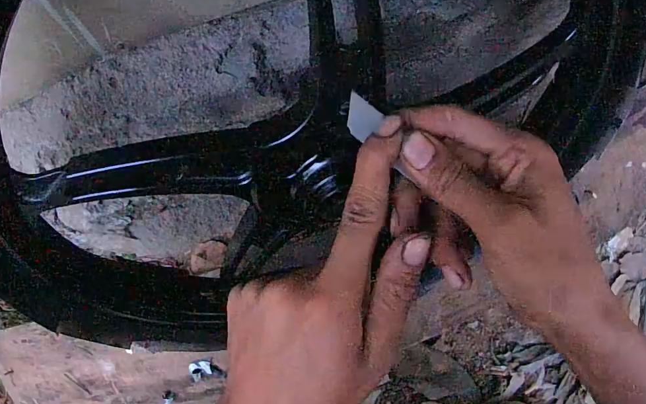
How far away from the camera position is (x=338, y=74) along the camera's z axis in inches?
12.33

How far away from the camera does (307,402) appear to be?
18.3cm

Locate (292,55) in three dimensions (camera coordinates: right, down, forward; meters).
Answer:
(-0.024, -0.113, 0.302)

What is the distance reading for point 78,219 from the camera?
15.64 inches

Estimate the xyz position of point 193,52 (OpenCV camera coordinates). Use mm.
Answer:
(-100, -110, 281)

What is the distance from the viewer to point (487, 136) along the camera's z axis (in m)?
0.19

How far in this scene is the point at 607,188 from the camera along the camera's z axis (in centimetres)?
47.2

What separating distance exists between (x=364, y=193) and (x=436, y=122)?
0.168 feet

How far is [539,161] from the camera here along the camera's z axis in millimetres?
177

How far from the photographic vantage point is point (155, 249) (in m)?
0.52

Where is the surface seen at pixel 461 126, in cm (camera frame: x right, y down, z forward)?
(6.9, -3.7, 19.2)

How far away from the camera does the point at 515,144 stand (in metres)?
0.18

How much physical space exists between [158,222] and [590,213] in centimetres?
57.0

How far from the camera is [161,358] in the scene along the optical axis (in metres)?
0.51
